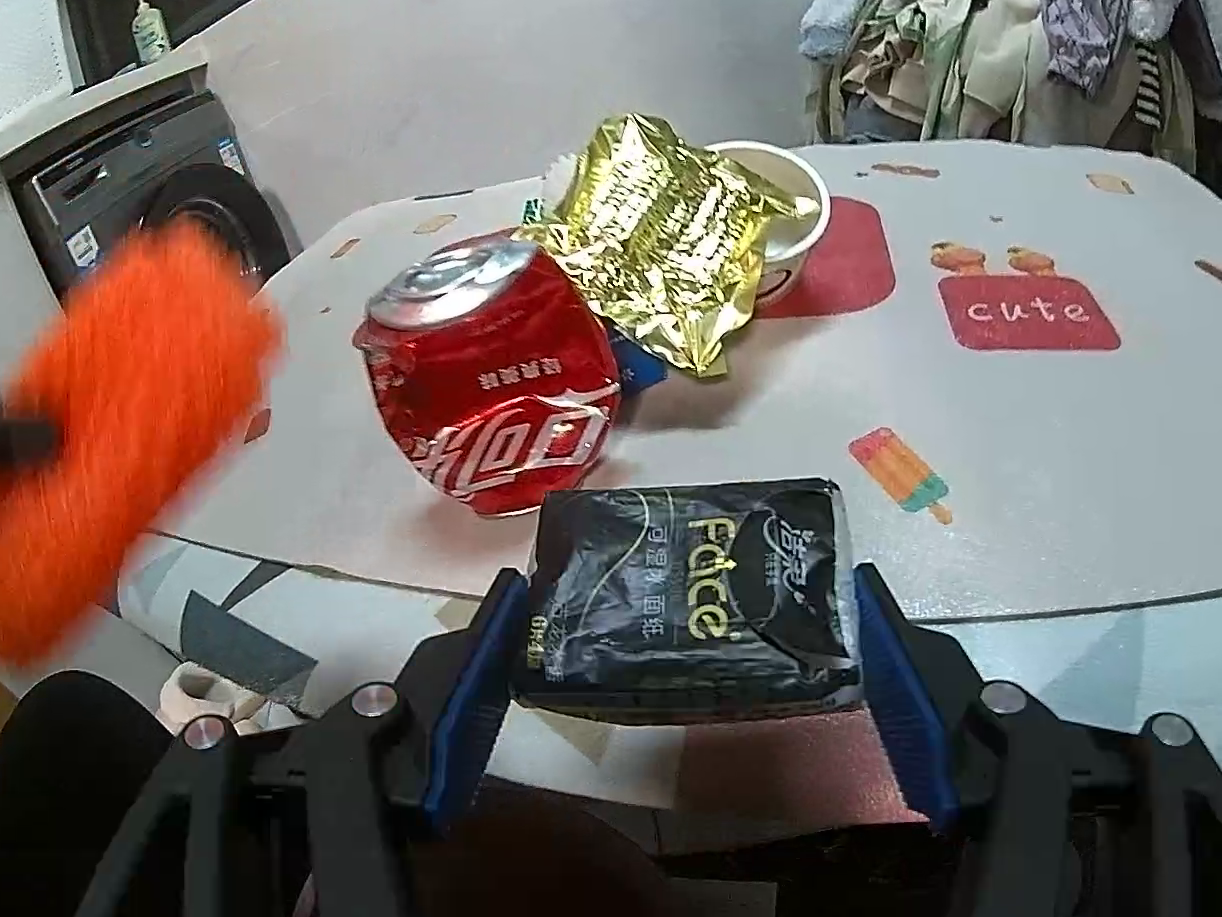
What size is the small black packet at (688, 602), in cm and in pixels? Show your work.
True span ~ 5.9 cm
Edges: (531, 610), (852, 595)
Span in the image = sqrt((852 - 531)**2 + (610 - 595)**2) = 321 px
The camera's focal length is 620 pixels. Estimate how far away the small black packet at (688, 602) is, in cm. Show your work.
Depth = focal length * true span / span in the image = 620 * 5.9 / 321 = 11.4 cm
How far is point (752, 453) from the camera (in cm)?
24.5
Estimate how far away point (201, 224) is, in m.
0.916
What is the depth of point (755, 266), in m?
0.268
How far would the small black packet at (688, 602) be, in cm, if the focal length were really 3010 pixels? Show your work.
Depth = focal length * true span / span in the image = 3010 * 5.9 / 321 = 55.3 cm
